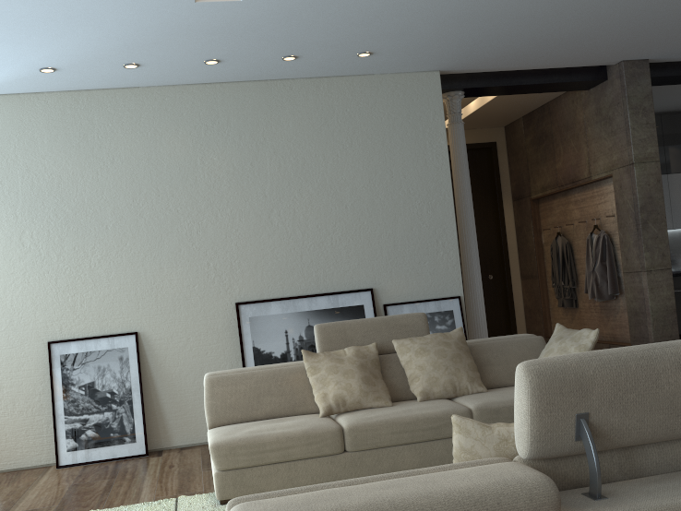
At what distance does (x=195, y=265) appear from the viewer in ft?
22.4

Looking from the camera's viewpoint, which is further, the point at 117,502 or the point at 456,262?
the point at 456,262

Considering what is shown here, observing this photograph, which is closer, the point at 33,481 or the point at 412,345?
the point at 412,345

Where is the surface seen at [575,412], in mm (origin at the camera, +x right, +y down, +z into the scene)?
(595, 398, 2055)

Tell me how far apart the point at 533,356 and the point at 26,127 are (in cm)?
435

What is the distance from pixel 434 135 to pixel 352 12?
77.7 inches

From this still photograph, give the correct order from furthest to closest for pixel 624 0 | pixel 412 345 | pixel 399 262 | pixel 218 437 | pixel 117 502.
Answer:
pixel 399 262
pixel 624 0
pixel 412 345
pixel 117 502
pixel 218 437

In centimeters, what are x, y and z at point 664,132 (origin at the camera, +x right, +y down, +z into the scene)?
(422, -160, 1064)

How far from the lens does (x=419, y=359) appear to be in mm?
5327

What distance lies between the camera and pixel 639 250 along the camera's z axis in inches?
300

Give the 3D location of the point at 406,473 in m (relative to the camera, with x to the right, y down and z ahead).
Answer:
(0.17, 0.56, 2.08)

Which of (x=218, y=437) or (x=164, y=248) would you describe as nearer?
(x=218, y=437)

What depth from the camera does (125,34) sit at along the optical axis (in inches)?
216

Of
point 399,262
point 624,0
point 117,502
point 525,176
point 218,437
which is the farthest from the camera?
point 525,176

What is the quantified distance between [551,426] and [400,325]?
3528mm

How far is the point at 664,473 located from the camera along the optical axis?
7.21 ft

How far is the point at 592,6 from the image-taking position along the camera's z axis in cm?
593

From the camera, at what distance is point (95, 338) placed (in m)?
6.63

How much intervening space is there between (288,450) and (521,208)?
6.32 m

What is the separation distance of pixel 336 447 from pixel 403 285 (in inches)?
103

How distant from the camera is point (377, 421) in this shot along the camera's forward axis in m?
4.79

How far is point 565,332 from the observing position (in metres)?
5.41

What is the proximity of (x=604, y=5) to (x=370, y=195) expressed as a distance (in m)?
2.40
